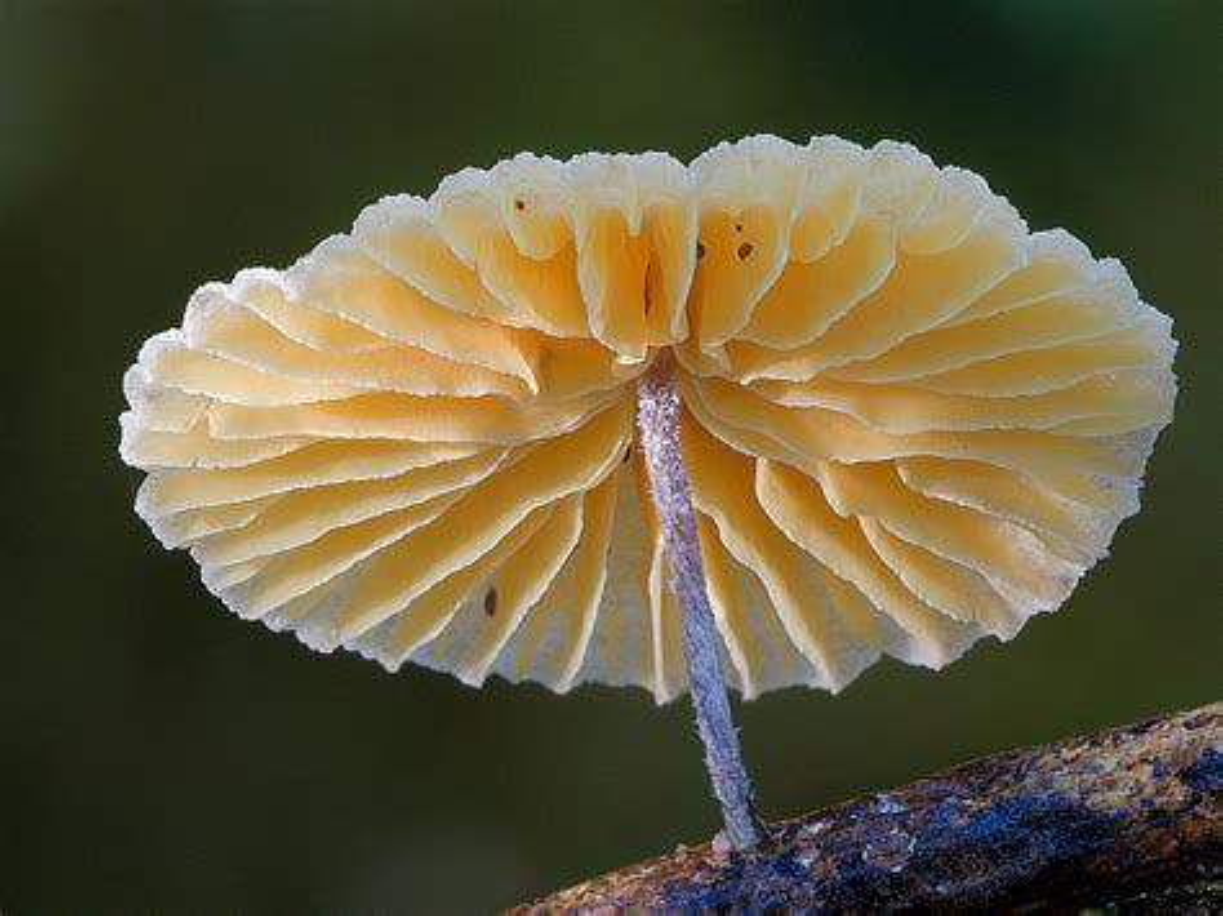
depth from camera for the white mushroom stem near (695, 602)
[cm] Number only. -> 3.2
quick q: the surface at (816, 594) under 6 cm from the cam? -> Yes.
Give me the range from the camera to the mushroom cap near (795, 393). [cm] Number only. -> 3.2
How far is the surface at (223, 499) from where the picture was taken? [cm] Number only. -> 3.3
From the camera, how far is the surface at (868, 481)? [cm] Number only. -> 3.4
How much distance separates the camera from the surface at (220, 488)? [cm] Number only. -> 3.3
